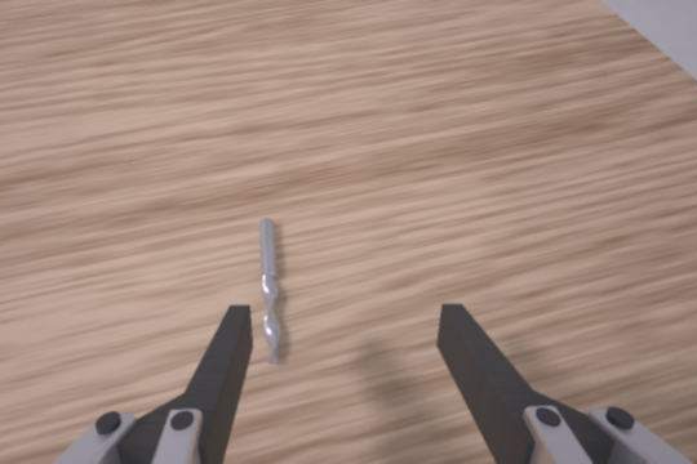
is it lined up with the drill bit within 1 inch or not no
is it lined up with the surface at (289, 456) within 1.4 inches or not no
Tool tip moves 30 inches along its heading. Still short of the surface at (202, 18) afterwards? no
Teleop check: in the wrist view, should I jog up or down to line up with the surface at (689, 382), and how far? 2.1 inches down
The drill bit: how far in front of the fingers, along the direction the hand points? about 2.7 inches
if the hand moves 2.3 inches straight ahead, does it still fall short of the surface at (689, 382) no
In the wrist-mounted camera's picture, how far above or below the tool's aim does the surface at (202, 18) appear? 5.9 inches up
